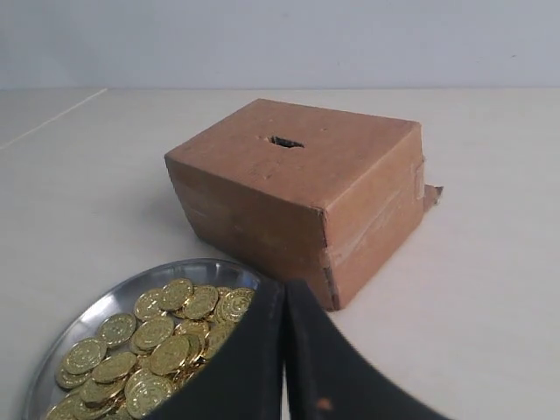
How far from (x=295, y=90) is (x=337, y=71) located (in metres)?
0.089

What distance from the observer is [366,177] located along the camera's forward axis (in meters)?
0.312

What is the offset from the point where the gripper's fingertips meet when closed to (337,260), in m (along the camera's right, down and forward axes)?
(0.041, 0.014, 0.193)

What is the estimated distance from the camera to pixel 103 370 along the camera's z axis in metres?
0.338

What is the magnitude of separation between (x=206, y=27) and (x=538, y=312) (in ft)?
2.107

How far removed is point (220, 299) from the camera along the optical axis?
14.44 inches

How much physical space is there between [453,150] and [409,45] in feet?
0.622

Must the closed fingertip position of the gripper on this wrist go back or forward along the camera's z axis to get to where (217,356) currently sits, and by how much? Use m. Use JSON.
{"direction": "back", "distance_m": 0.040}

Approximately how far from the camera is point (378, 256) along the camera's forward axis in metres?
0.358

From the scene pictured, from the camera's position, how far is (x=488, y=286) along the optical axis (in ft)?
1.115

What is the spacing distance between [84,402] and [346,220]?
23.0cm

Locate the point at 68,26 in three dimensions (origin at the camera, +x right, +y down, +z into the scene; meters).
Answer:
(-0.421, -0.336, 0.872)

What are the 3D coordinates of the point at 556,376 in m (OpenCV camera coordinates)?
(0.176, 0.116, 0.275)

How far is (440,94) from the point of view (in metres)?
0.624

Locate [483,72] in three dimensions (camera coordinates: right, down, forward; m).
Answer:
(0.275, -0.164, 0.584)

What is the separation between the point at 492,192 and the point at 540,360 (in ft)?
0.613

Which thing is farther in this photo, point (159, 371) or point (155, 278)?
point (155, 278)

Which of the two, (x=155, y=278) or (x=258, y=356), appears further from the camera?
(x=155, y=278)

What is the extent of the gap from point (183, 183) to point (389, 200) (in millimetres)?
185

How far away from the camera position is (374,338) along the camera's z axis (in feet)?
1.061

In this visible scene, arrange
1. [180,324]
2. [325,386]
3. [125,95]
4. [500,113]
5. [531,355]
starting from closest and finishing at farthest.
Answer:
[325,386] < [531,355] < [180,324] < [500,113] < [125,95]

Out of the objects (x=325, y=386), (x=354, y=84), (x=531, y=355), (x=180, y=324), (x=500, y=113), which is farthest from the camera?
(x=354, y=84)

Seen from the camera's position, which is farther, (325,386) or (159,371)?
(159,371)

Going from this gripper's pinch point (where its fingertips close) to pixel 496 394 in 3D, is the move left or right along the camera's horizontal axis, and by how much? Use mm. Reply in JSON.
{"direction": "right", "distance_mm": 136}

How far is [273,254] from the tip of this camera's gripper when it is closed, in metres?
0.239

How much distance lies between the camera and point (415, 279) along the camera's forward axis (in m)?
0.361

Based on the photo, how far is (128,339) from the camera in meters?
0.367
